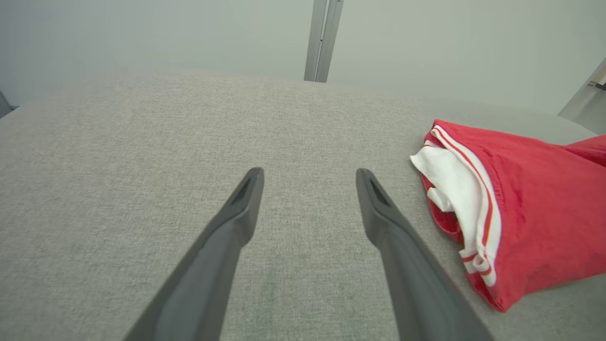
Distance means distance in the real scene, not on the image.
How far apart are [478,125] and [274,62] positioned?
1.791 ft

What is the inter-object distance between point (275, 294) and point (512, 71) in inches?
39.18

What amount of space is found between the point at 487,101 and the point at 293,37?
710 mm

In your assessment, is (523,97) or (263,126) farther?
(523,97)

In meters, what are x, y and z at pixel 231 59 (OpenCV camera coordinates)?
(-0.209, -0.299, 0.672)

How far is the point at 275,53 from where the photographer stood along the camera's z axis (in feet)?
2.182

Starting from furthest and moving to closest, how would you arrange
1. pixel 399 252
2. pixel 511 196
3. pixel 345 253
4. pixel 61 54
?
pixel 61 54 → pixel 511 196 → pixel 345 253 → pixel 399 252

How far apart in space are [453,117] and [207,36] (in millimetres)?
631

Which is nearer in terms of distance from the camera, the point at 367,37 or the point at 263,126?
the point at 263,126

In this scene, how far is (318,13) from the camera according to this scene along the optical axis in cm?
60.2

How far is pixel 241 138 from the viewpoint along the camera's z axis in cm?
24.8

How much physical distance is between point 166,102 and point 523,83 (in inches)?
41.93

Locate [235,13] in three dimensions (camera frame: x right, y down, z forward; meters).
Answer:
(-0.177, -0.388, 0.591)

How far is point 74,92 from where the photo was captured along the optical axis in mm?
295

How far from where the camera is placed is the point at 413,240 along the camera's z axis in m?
0.069

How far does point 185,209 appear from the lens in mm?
177

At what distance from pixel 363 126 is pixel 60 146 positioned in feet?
1.068

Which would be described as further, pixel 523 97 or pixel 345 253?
pixel 523 97

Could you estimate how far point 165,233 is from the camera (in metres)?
0.161

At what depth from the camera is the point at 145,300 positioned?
0.132 meters

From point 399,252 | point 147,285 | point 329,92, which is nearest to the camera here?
point 399,252

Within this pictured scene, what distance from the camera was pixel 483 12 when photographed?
24.19 inches

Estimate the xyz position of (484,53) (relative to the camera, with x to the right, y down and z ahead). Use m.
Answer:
(0.558, -0.334, 0.687)
